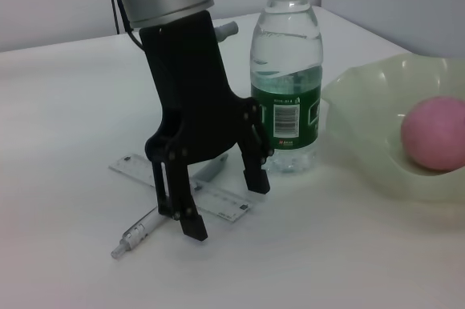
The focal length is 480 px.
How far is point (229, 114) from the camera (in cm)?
32.0
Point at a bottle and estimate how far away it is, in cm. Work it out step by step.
Location: (286, 69)
Edge pixels: (250, 65), (321, 65)
Span in pixels = 321 - 250 = 71 px
True span ~ 5.7 cm
Distance from the camera = focal length * true span / span in pixels = 480 * 5.7 / 71 = 38.5 cm
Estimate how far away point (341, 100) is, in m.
0.46
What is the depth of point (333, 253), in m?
0.34
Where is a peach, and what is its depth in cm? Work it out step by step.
Location: (435, 133)
Edge pixels: (431, 97), (431, 170)
Span in pixels = 170 - 97 = 73 px
True span ~ 6.2 cm
Distance from the camera = focal length * true span / span in pixels = 480 * 6.2 / 73 = 40.8 cm
